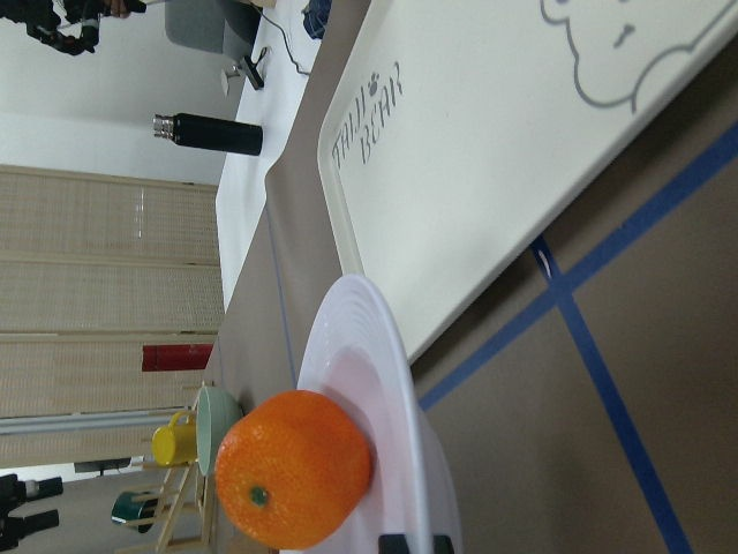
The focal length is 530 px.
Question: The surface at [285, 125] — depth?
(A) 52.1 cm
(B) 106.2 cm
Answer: B

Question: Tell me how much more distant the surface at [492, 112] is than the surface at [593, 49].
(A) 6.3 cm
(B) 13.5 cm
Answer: A

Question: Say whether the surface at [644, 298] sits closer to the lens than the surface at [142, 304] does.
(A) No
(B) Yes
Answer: B

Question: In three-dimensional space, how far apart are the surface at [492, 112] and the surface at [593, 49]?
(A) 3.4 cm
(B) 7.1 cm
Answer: B

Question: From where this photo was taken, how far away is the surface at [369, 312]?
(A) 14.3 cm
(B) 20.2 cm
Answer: B

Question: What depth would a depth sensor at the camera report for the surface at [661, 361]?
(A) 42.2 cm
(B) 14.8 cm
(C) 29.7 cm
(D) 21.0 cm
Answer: D

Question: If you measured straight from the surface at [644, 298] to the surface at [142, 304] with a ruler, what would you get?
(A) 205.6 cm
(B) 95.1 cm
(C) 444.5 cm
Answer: A

